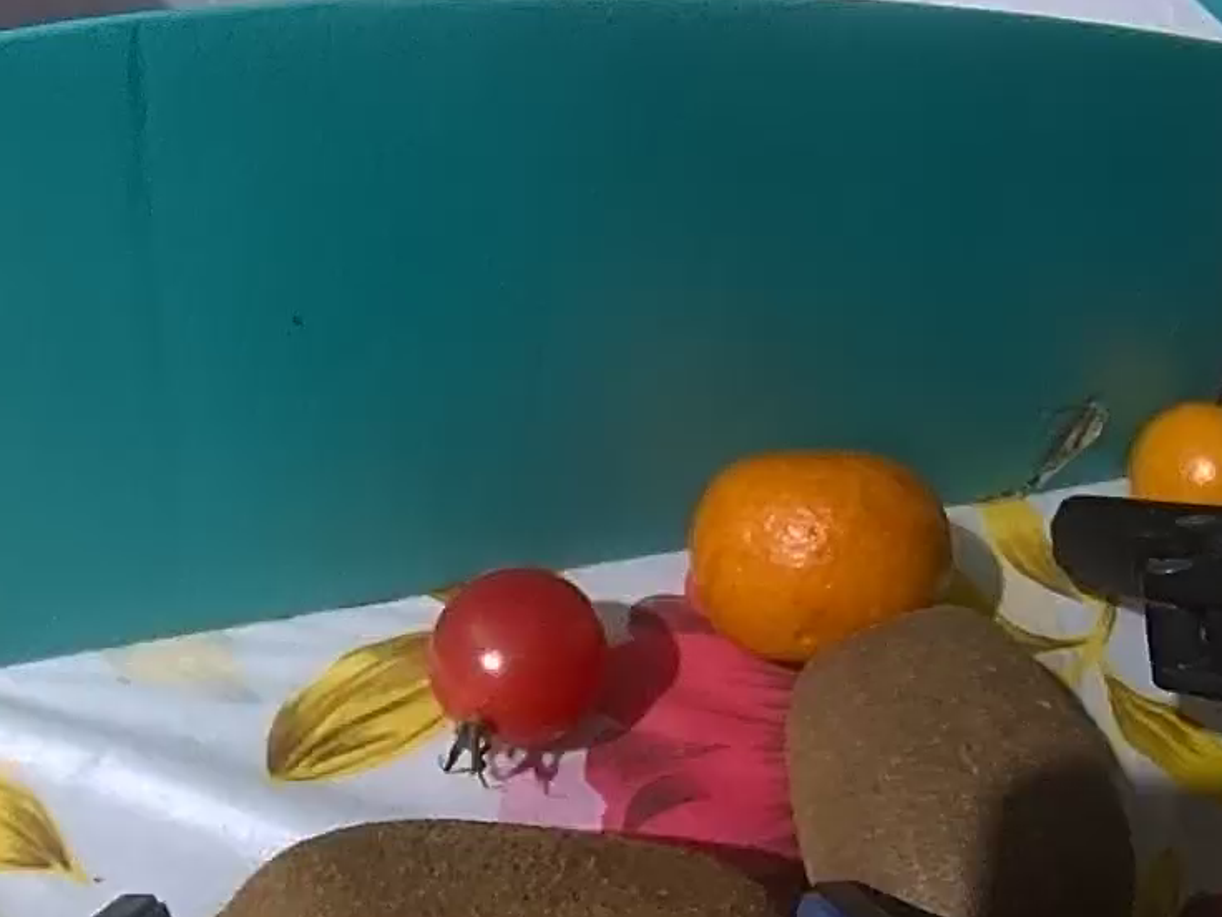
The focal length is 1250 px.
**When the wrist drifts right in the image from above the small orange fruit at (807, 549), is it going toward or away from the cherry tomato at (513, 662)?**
away from

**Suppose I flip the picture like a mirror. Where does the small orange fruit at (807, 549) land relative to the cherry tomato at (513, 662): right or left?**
left

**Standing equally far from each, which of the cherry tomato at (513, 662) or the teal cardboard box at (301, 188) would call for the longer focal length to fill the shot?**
the cherry tomato

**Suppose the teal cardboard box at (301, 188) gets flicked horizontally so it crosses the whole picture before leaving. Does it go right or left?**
right

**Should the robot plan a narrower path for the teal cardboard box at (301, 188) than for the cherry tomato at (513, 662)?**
no

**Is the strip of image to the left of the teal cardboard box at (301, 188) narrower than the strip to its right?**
yes

